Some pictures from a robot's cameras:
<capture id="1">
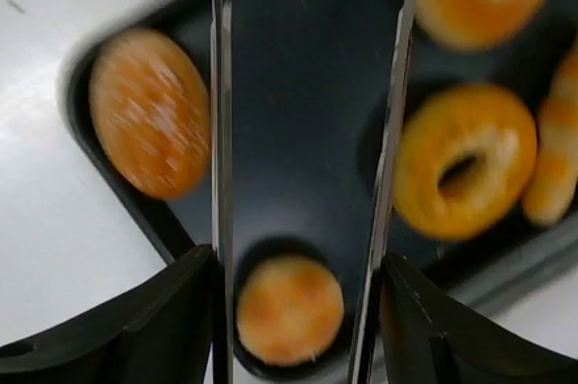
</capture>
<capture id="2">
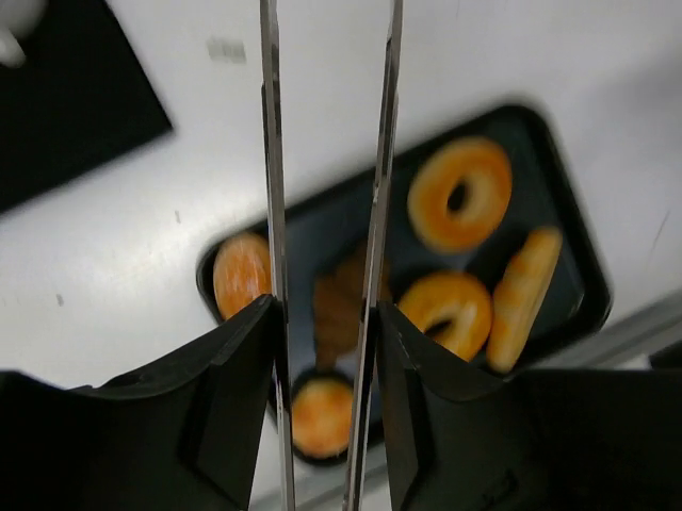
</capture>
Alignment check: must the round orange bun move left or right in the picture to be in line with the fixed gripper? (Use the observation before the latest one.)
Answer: left
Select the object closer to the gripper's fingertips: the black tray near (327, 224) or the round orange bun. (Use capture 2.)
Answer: round orange bun
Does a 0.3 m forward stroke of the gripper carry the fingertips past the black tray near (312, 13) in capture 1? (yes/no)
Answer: yes
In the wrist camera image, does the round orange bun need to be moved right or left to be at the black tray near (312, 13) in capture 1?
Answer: left
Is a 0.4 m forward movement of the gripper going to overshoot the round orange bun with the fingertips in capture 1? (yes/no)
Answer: yes
